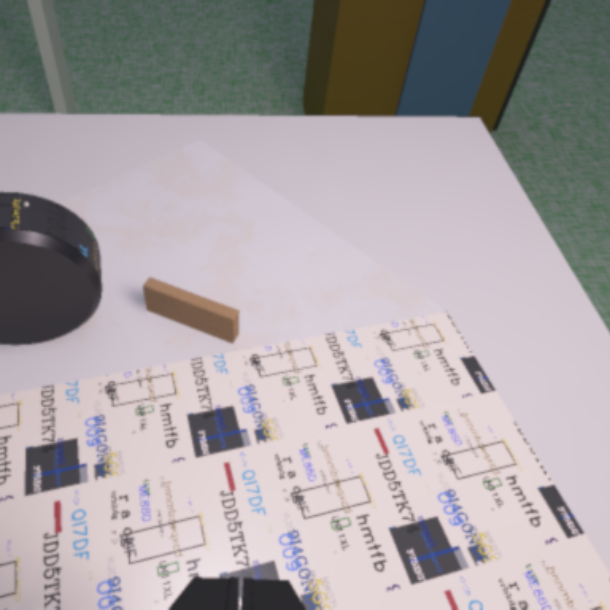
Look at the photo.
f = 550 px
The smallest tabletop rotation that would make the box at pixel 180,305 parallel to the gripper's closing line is 22°.
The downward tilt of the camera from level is 49°.
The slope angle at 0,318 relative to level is 90°.
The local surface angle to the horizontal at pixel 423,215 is 0°.
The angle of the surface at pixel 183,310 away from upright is 1°.
